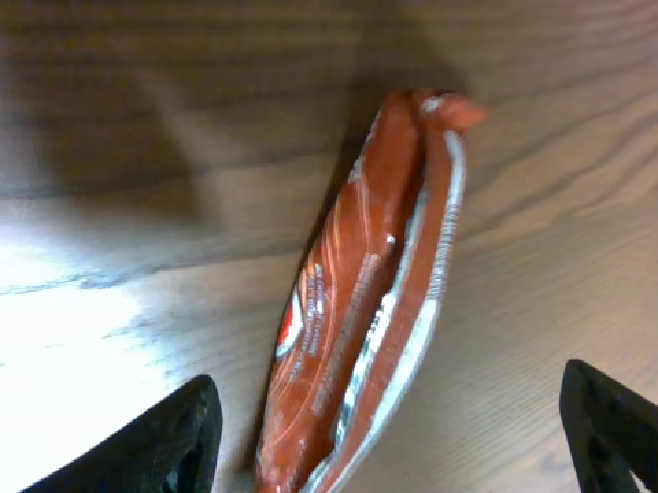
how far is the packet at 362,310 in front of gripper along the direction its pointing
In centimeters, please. 3.9 cm.
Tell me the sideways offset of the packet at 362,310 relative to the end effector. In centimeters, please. Left: 0.5 cm.
